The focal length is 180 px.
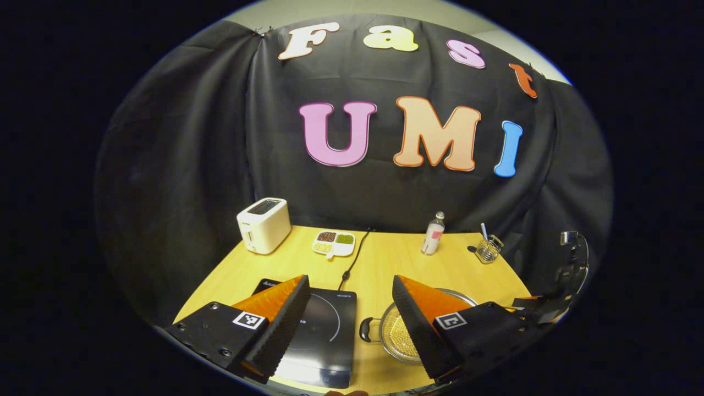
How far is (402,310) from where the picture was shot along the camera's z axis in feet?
0.346

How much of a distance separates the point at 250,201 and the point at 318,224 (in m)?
0.356

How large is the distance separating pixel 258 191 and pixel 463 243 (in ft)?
3.243

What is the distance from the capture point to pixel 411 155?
0.618m

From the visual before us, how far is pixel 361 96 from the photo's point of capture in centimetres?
55.4

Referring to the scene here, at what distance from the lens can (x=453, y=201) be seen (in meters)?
0.669

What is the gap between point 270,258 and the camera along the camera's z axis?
557 millimetres

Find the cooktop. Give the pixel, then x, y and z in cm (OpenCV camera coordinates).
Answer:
(325,324), at (-5.6, 30.6, 28.4)

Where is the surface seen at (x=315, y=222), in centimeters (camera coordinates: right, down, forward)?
(-16.4, 12.2, 79.9)

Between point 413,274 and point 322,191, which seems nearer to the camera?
point 413,274

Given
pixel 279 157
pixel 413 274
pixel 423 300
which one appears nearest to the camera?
pixel 423 300

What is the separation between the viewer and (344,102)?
1.879 feet

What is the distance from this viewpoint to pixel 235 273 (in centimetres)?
45.2

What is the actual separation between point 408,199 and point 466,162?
305 millimetres

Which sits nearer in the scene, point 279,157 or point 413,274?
point 413,274

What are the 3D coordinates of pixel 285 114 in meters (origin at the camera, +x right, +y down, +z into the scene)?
(-0.274, -0.401, 0.613)

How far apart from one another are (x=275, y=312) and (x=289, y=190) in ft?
2.352

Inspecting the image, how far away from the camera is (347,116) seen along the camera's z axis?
1.957 feet

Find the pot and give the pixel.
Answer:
[399, 335]
